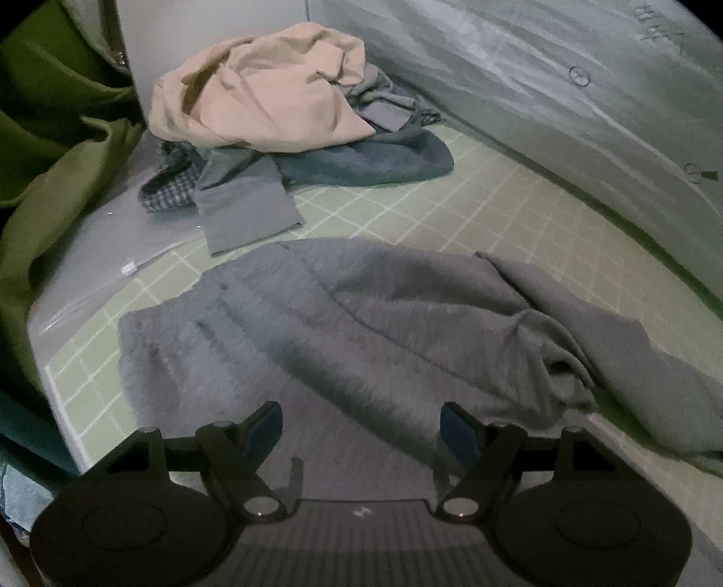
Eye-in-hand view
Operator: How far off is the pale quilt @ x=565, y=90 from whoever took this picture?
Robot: 29.7 cm
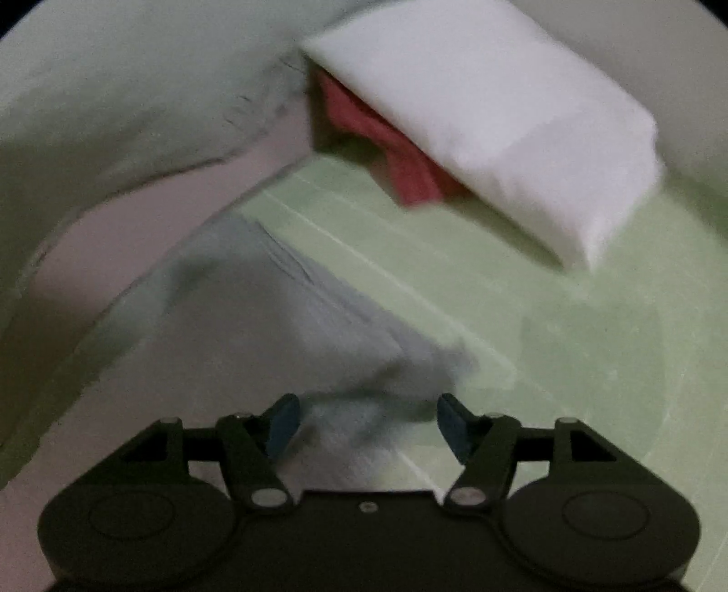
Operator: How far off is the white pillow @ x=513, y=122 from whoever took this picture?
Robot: 20.8 cm
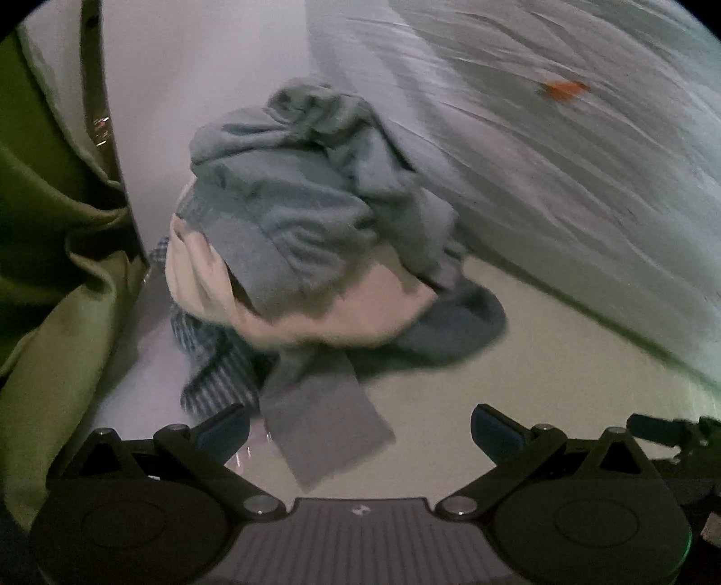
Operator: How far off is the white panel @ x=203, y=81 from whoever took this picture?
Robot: 34.2 cm
